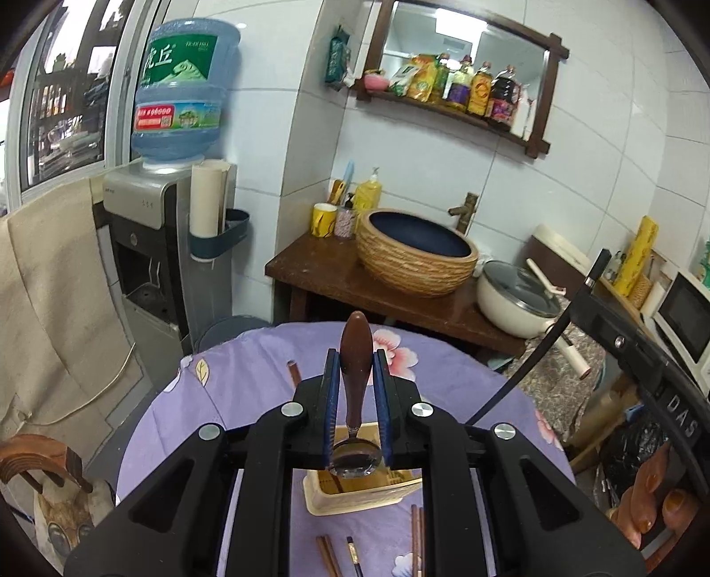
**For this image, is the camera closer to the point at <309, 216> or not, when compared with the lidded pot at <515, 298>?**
No.

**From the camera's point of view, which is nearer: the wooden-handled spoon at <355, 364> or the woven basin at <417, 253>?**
The wooden-handled spoon.

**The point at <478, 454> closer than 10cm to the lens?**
Yes.

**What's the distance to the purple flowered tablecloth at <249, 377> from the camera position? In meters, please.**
0.418m.

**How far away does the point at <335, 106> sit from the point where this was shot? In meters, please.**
0.814m.

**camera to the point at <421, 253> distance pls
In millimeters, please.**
665mm.

